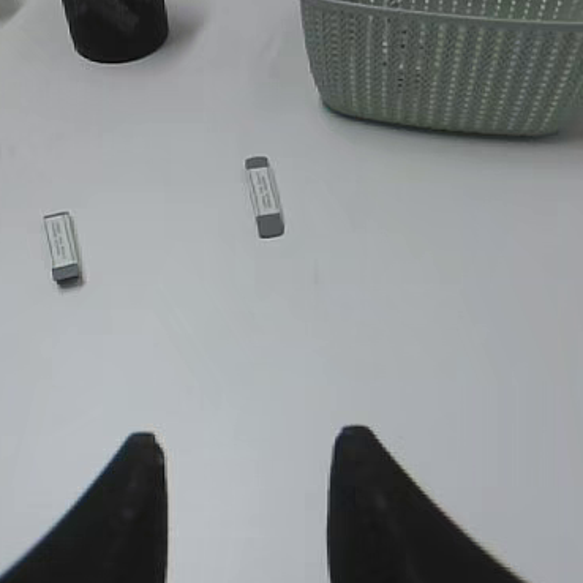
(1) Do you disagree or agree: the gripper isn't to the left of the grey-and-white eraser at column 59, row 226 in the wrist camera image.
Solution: Agree.
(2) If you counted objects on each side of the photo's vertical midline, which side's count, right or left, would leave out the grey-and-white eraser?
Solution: Right.
